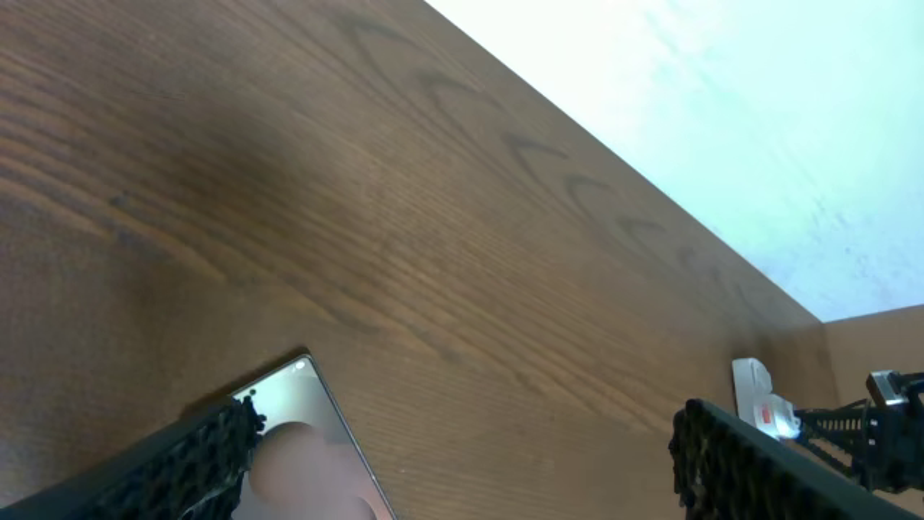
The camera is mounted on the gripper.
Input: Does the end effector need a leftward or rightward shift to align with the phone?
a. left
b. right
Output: a
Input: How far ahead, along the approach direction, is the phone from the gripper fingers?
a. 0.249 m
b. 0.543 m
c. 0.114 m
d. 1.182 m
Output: c
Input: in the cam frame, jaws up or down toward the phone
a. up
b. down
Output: b
